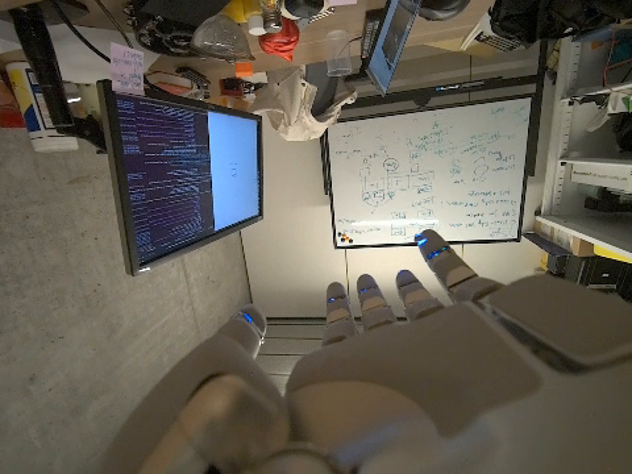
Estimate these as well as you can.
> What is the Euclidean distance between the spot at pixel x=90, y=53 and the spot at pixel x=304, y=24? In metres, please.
Approx. 0.571 m.
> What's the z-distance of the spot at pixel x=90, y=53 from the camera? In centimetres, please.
Approx. 79.5 cm.
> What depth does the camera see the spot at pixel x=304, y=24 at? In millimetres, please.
Approx. 728 mm.
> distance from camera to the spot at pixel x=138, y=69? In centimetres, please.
Approx. 62.4 cm.
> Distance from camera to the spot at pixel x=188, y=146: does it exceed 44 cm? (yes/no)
Yes.
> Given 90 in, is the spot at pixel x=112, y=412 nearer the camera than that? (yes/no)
Yes.
